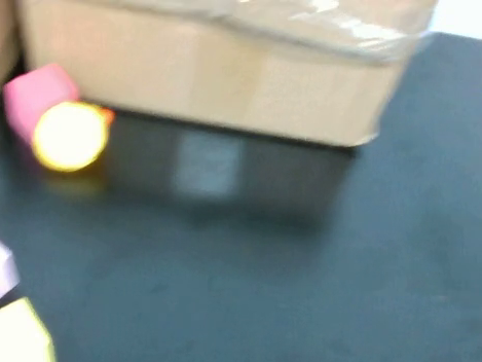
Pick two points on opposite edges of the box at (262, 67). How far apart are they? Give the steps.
Actual size ≈ 27.9 cm
Endpoints: (22, 27), (393, 90)
Size in pixels = √((393 - 22)² + (90 - 27)²) = 376 px
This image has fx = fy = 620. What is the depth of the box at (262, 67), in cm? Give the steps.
Depth = focal length · actual size / size in pixels = 620 · 27.9 / 376 = 46.0 cm
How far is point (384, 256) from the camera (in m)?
0.461
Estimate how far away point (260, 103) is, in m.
0.489
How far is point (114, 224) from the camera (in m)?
0.451
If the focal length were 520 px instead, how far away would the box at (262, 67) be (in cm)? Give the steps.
Depth = focal length · actual size / size in pixels = 520 · 27.9 / 376 = 38.6 cm
